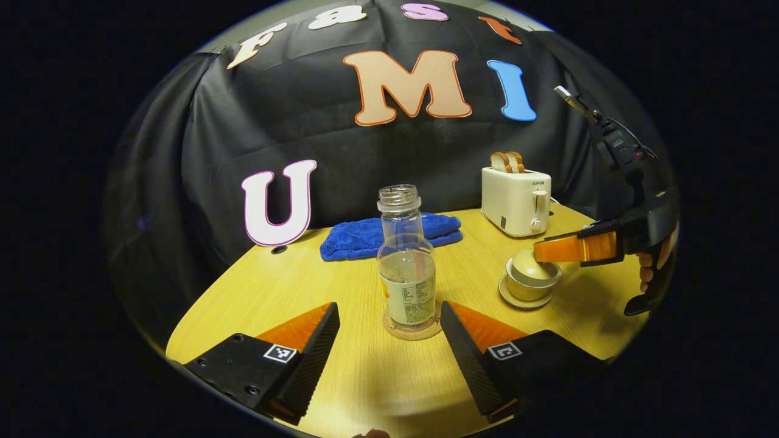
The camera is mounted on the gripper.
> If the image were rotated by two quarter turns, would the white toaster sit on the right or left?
left
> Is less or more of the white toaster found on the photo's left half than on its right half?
less
